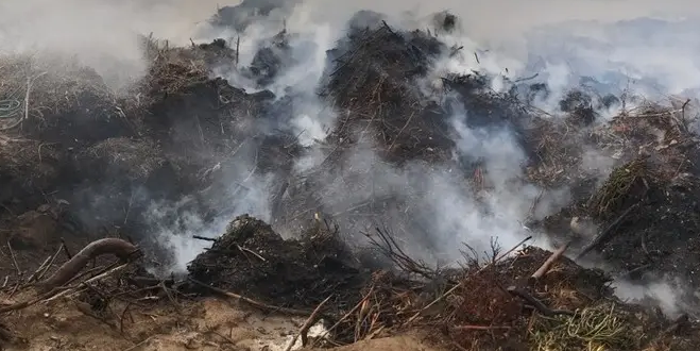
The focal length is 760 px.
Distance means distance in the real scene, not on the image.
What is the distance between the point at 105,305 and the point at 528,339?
3.05 meters

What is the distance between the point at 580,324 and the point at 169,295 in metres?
3.23

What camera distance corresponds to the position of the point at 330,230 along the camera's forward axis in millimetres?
8001

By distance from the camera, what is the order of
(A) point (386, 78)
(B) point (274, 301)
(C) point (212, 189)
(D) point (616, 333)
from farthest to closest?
1. (A) point (386, 78)
2. (C) point (212, 189)
3. (B) point (274, 301)
4. (D) point (616, 333)

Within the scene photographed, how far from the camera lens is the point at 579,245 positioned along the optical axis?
798 centimetres

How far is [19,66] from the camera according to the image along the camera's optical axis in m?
11.5

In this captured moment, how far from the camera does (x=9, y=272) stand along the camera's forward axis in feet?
23.0

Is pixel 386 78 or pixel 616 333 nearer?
pixel 616 333

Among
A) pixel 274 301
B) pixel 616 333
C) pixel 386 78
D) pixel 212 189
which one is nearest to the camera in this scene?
pixel 616 333

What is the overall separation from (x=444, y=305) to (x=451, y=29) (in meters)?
12.3

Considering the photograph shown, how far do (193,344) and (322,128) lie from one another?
6389 millimetres

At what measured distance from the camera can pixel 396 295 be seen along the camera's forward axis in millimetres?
6062

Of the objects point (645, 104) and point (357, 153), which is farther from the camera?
point (645, 104)

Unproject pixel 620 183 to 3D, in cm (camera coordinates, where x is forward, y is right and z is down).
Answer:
(817, 298, 8)

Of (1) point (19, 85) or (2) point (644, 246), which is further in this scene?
(1) point (19, 85)

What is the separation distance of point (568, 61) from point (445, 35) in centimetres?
282

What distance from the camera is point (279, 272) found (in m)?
6.96

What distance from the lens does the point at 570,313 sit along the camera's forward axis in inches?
227

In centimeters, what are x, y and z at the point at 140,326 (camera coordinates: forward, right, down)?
(562, -151, 109)

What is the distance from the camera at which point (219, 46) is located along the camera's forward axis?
16.0 meters

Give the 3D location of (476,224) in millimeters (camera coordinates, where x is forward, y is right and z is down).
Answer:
(8856, 1498, 575)

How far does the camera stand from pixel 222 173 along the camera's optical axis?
10.1 m

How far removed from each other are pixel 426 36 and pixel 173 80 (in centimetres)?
565
